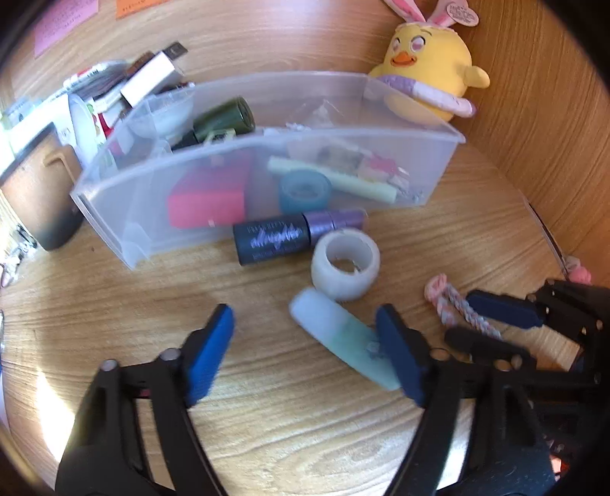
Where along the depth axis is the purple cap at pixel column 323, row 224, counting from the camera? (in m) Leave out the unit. 0.142
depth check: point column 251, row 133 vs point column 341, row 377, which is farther point column 251, row 133
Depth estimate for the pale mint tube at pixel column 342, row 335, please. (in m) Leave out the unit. 0.110
